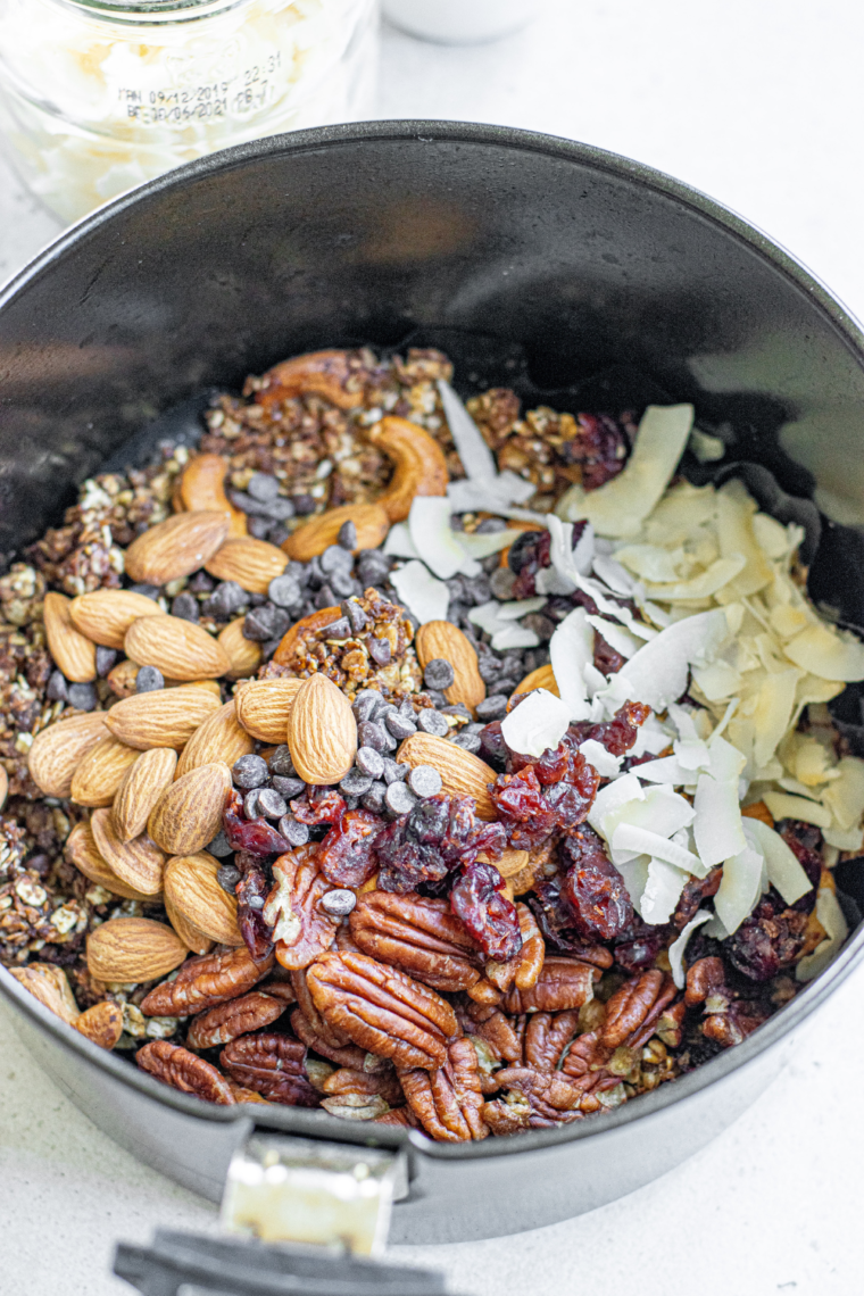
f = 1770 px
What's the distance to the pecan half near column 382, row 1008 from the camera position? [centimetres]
35.2 centimetres

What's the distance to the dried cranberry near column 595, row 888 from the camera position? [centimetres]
36.9 centimetres

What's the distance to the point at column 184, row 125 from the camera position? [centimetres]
40.3 centimetres

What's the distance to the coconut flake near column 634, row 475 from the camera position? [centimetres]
42.6 centimetres

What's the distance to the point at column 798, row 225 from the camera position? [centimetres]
46.9 centimetres

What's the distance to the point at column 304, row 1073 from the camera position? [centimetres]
36.1 centimetres

